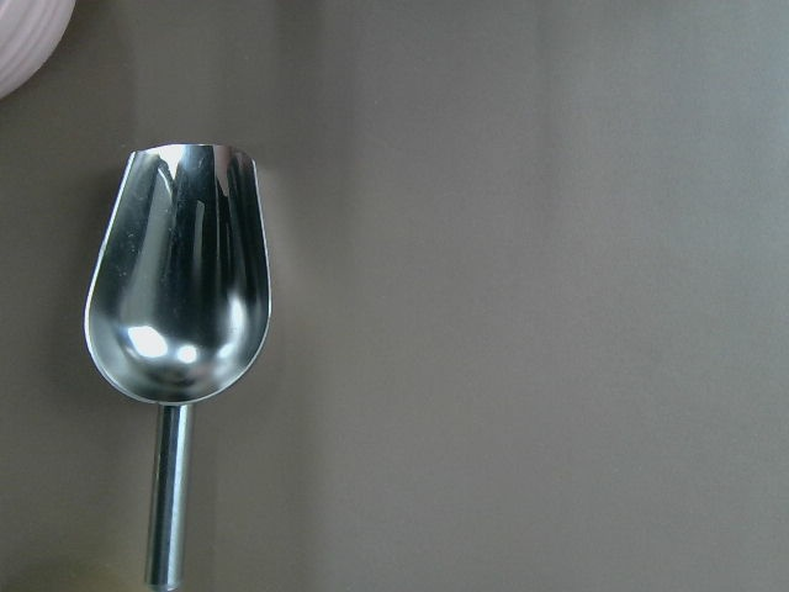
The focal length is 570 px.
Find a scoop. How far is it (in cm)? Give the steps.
Location: (179, 296)
Opposite edges: (87, 340), (236, 380)
Apparent size = sqrt((236 - 87)**2 + (380 - 340)**2) = 154 px
Physical size ~ 8.0 cm
Depth = focal length * physical size / apparent size = 570 * 8.0 / 154 = 29.6 cm
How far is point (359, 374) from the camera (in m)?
0.340
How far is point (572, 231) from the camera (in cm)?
33.5
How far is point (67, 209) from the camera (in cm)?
33.8
